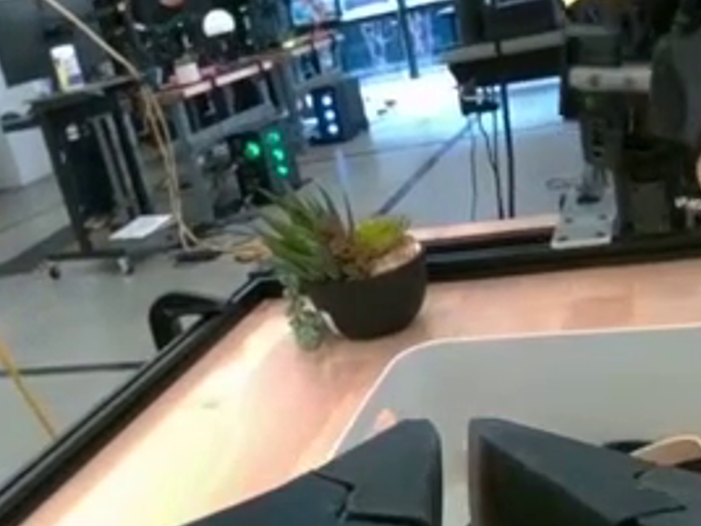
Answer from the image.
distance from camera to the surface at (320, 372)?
62.8 cm
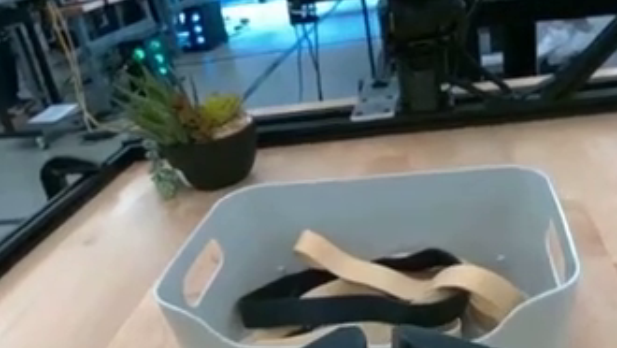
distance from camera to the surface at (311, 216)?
38.6 cm
